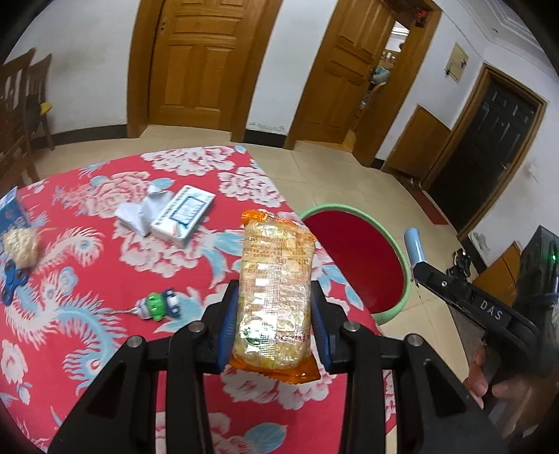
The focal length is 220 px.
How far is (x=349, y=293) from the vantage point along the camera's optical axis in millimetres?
256

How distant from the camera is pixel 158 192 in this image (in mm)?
243

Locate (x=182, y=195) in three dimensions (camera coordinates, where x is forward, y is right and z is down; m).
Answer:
(0.268, -0.127, -0.047)

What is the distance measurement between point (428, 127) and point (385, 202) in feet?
3.741

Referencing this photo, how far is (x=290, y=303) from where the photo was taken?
0.348 feet

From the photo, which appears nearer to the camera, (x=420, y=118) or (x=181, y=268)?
(x=181, y=268)

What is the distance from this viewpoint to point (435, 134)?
1.762 metres

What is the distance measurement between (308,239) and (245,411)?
162 mm

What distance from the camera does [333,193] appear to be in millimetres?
1492

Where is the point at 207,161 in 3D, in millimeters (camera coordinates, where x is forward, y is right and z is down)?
(373, -129, -130)

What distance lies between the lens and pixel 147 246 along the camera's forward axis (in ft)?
0.736

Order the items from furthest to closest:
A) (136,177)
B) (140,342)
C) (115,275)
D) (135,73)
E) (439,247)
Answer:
(439,247)
(135,73)
(136,177)
(115,275)
(140,342)

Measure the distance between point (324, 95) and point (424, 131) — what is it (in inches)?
46.38

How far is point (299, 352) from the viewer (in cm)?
9.5

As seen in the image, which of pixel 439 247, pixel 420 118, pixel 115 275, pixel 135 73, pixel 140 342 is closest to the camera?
pixel 140 342

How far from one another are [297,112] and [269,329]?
175.3 centimetres

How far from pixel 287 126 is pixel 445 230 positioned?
1.894 m

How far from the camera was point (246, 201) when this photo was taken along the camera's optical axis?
32.4 centimetres

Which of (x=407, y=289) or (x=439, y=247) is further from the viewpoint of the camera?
(x=439, y=247)

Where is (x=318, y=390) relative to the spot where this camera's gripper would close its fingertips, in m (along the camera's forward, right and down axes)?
(0.035, 0.041, 0.122)

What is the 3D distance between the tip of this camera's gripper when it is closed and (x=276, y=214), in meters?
0.199

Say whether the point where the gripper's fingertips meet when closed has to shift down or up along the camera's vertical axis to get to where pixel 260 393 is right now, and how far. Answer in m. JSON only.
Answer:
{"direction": "down", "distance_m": 0.113}

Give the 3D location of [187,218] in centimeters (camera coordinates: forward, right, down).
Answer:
(24.5, -10.8, -1.5)

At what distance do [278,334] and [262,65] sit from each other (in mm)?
1629

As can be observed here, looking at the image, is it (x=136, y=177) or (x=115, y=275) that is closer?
(x=115, y=275)

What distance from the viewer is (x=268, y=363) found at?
9.1 centimetres

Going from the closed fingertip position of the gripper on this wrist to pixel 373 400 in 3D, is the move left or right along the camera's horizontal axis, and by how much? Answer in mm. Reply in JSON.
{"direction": "right", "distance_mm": 28}
